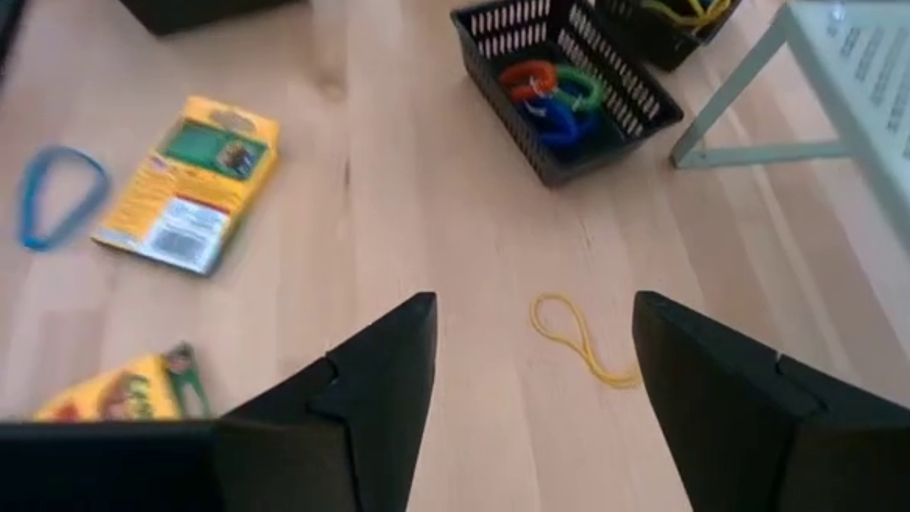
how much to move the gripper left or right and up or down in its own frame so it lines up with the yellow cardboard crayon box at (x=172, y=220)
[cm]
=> left by 21; down by 5
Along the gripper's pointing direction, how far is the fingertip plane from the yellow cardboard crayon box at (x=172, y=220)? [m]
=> 0.20
